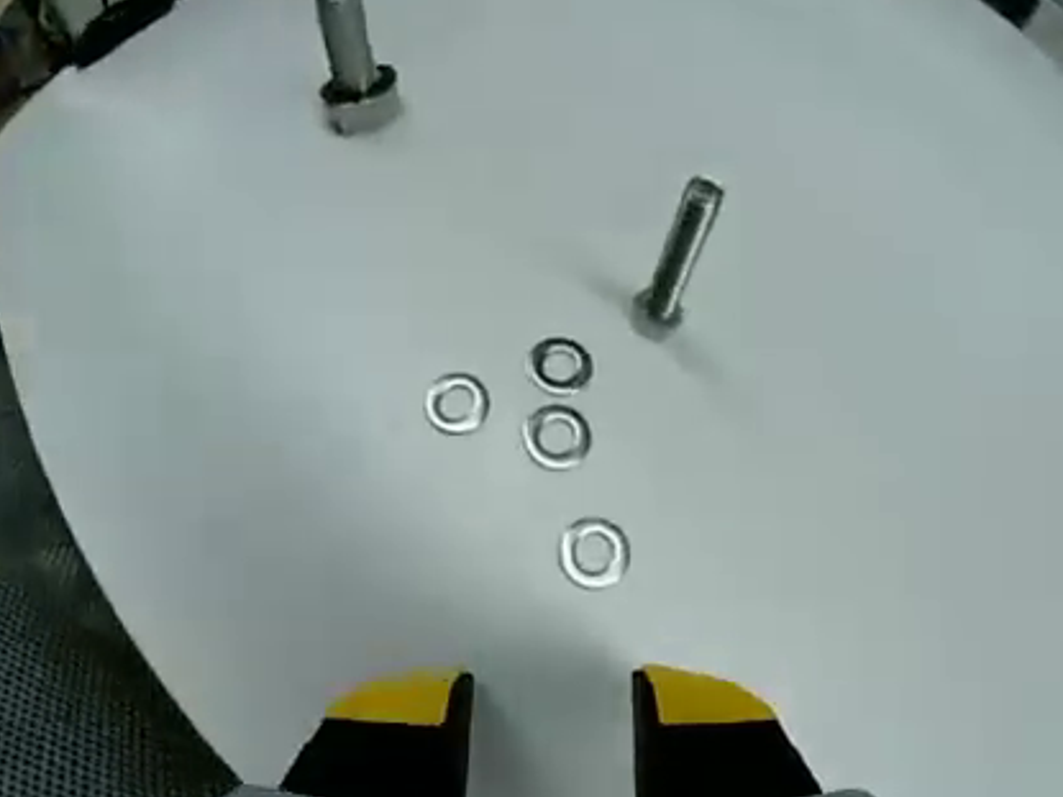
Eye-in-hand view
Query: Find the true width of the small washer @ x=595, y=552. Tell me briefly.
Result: The small washer @ x=595, y=552 measures 1.9 centimeters across.
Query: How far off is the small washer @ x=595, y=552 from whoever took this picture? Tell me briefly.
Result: The distance between the lens and the small washer @ x=595, y=552 is 14.7 centimeters.
